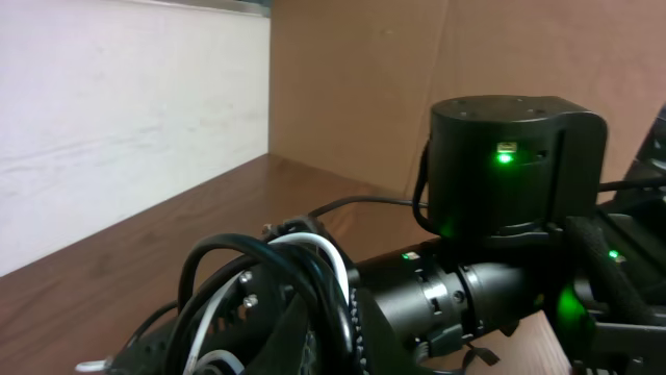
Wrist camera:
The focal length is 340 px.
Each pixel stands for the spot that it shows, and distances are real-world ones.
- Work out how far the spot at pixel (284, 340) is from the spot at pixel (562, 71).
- 74.7 cm
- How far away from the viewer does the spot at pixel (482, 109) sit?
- 14.5 cm
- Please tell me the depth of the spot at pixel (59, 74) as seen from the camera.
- 44.8 cm
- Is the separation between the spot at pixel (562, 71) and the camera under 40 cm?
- No
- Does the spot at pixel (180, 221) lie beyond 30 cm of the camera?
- Yes
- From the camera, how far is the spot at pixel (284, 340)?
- 6.6 cm
